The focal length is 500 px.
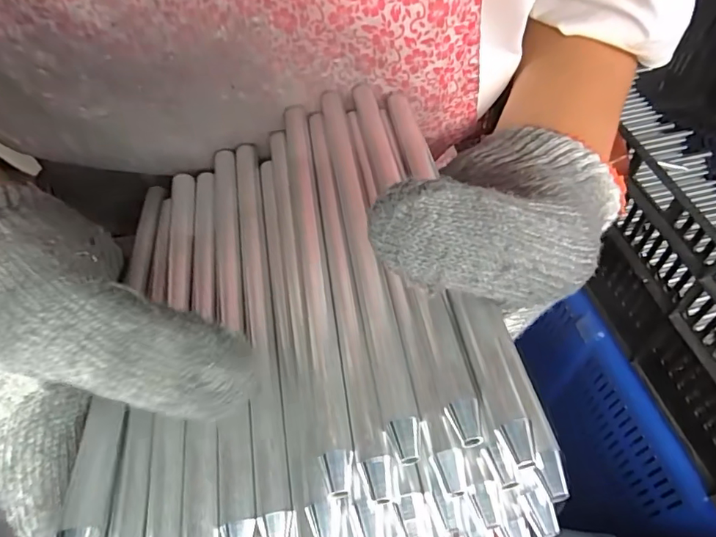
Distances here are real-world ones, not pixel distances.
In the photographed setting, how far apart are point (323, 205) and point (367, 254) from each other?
34mm

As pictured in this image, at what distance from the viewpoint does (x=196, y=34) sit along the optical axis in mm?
176

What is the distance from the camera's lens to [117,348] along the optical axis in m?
0.13

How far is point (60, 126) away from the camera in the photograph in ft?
0.66

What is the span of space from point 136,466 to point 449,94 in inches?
7.12

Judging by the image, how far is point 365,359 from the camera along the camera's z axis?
0.13 metres

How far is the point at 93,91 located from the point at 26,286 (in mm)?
82

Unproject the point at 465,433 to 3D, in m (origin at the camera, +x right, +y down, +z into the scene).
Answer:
(0.025, 0.038, 0.112)

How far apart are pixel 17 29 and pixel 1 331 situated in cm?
9.6

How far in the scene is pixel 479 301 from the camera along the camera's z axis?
12.9 centimetres

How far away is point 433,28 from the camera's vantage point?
18.6 centimetres

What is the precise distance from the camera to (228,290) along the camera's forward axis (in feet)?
0.56

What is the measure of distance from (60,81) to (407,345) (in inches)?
5.80

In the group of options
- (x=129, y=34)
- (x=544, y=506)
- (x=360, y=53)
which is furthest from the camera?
(x=360, y=53)

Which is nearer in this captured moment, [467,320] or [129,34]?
[467,320]

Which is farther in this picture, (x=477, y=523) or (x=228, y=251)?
(x=228, y=251)

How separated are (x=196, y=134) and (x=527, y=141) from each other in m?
0.13

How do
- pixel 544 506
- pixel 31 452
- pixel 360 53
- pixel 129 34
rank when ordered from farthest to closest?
pixel 360 53 > pixel 129 34 > pixel 31 452 > pixel 544 506

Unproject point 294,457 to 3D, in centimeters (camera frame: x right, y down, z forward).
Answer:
(-1.7, 5.1, 13.6)

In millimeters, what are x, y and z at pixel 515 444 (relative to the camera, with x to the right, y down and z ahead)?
(34, 38, 106)

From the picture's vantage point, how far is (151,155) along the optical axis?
212 mm

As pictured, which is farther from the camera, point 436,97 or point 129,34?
point 436,97

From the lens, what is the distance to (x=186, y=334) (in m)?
0.13
